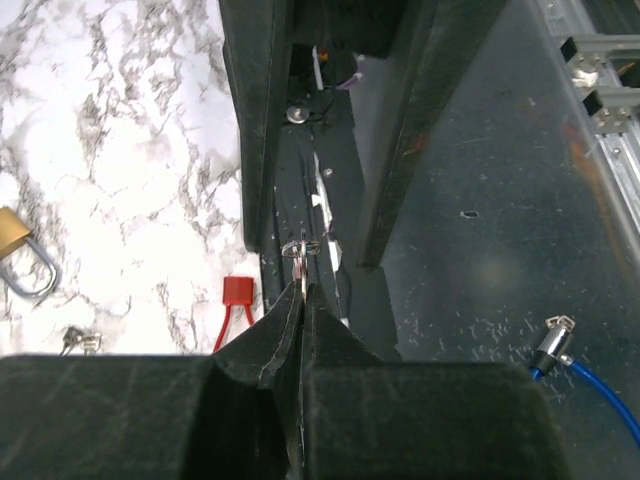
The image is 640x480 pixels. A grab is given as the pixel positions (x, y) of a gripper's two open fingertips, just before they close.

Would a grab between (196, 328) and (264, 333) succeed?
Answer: No

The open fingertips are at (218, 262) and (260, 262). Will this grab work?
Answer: No

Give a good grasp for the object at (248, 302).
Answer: [[205, 292], [272, 296]]

